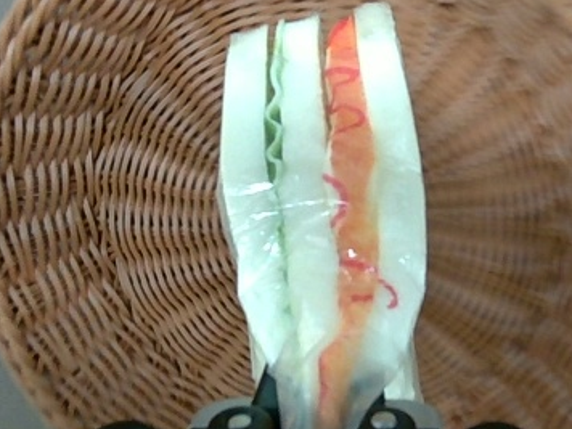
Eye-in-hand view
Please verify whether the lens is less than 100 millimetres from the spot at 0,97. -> No.
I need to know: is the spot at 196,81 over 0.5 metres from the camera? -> No.
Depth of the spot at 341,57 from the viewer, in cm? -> Somewhere near 15 centimetres.
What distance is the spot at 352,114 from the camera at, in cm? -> It's about 15 centimetres away.
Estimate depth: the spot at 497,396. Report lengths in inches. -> Depth: 11 inches.
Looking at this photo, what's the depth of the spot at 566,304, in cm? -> 26 centimetres, roughly.
